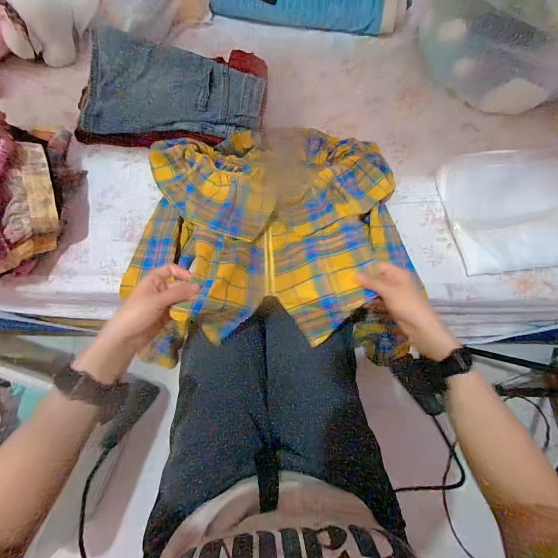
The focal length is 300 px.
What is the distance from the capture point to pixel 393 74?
0.695 meters

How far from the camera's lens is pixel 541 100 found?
0.626 m

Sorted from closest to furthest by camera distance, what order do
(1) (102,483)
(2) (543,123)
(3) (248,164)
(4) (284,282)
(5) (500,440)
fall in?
(5) (500,440)
(4) (284,282)
(3) (248,164)
(2) (543,123)
(1) (102,483)

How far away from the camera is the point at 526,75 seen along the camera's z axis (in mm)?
622

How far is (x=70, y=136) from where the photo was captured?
58.8 centimetres

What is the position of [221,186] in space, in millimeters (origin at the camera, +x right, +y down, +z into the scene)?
(-99, -162, 511)

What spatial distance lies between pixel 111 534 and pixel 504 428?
847 mm

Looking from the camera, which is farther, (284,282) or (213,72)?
(213,72)

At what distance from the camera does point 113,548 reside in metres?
0.705

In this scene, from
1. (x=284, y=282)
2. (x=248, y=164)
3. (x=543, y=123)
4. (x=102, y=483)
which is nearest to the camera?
(x=284, y=282)

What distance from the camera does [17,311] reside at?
559 millimetres

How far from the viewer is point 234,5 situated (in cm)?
71.5

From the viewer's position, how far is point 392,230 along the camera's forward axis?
555 mm

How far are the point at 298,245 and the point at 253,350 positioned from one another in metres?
0.190

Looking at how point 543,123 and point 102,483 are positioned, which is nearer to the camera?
point 543,123

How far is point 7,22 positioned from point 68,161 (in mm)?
307

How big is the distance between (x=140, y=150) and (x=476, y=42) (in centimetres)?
74.6

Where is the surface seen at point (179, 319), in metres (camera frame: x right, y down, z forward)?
(-0.126, 0.051, 0.379)

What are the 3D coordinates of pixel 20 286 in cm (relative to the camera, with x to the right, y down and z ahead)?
(-43.2, 1.1, 50.2)

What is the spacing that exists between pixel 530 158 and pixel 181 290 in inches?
28.20

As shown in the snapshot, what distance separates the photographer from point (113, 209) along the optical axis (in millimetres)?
556

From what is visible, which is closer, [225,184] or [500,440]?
[500,440]

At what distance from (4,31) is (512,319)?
1278mm
